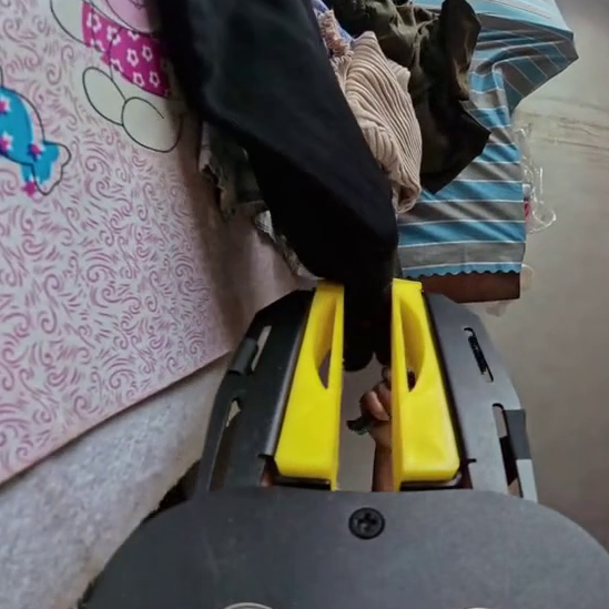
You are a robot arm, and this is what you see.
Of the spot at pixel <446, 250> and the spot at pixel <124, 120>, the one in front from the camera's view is the spot at pixel <124, 120>.
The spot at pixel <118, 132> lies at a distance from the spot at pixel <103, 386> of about 0.087 m.
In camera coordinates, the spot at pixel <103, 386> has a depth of 0.091 m.
